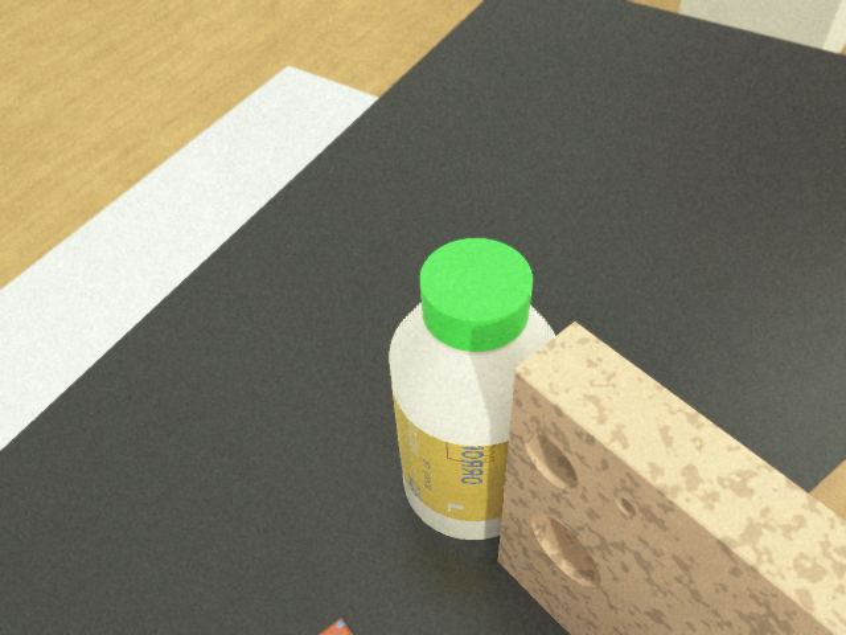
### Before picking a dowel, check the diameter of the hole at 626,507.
approx. 0.6 cm

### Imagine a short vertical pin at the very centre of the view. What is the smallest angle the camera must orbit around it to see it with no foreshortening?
approx. 50°

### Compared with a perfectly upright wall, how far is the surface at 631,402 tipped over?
approx. 90°

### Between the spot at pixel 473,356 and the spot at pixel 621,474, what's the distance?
approx. 5.5 cm

